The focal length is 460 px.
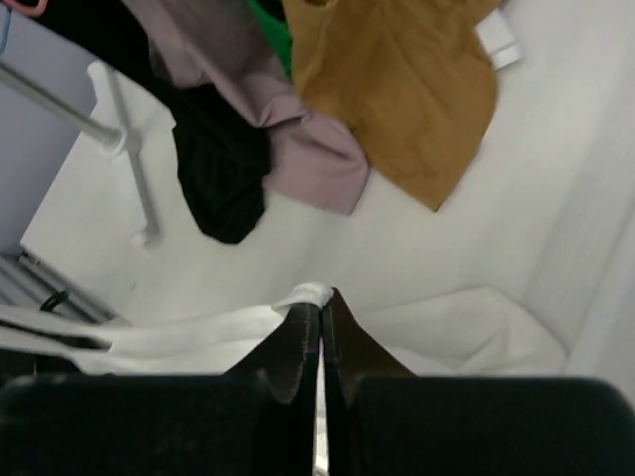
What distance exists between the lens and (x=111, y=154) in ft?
2.176

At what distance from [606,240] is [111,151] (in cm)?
62.7

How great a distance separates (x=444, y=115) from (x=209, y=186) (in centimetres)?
28.1

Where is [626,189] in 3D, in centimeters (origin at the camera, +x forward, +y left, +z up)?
(38.3, -26.5, 4.2)

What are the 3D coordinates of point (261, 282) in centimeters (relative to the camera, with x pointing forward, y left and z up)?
(51.6, 6.3, -5.0)

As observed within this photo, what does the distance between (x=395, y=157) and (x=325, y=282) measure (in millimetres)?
151

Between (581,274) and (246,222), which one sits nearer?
(581,274)

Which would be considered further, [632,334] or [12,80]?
[12,80]

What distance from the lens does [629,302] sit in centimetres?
28.0

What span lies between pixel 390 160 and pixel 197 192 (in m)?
0.246

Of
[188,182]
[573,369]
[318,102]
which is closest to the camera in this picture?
[573,369]

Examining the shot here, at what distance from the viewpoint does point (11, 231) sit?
778 mm

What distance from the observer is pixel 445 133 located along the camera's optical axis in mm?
452

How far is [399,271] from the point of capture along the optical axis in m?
0.450

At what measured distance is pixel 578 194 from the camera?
0.399 meters

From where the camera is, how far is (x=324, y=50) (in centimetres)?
41.2

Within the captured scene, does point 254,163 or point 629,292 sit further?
point 254,163

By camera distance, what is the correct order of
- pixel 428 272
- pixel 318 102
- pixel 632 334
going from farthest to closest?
pixel 318 102, pixel 428 272, pixel 632 334

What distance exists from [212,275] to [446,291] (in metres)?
0.276

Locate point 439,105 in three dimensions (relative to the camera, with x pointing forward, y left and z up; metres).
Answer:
(0.456, -0.123, 0.134)

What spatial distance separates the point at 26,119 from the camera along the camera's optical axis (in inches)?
28.97

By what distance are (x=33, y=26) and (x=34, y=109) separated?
0.416 feet

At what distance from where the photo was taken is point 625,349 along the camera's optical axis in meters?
0.328
